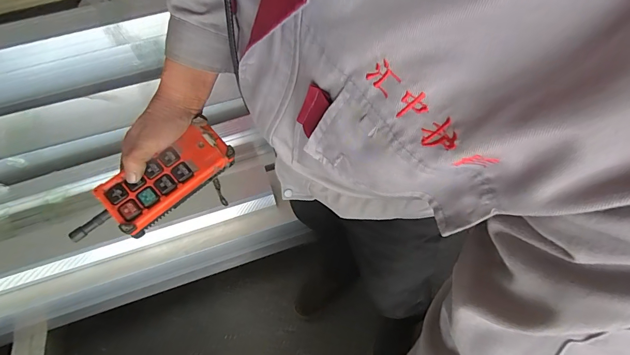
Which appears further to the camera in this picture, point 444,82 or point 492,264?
point 492,264

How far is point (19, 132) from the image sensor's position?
3.859 ft

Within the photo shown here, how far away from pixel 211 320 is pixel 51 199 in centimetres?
61.9

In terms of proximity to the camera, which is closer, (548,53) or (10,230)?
(548,53)

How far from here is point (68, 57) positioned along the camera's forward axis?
4.202 ft

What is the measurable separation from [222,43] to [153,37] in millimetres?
1035

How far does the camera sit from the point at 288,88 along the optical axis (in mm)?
267

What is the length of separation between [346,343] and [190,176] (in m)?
0.89

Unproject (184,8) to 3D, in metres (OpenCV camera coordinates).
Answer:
(-0.154, -0.199, 0.421)

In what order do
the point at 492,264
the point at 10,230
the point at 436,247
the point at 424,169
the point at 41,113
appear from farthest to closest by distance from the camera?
1. the point at 41,113
2. the point at 10,230
3. the point at 436,247
4. the point at 492,264
5. the point at 424,169

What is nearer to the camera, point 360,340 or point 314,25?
point 314,25

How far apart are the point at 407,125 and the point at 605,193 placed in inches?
3.35

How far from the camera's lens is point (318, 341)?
1.12 metres

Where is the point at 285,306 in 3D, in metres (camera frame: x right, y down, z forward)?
(-0.097, 0.429, 1.186)

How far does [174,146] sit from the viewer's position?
0.44 metres

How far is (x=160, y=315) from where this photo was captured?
1.22 meters

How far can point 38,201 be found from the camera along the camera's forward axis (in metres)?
1.07

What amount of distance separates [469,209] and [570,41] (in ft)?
0.32

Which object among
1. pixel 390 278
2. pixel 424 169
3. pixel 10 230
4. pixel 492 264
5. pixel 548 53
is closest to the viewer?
pixel 548 53

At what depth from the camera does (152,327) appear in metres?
1.20

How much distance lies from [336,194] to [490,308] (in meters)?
0.27

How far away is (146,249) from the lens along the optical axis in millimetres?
1014

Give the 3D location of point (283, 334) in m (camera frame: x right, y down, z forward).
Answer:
(-0.103, 0.505, 1.153)
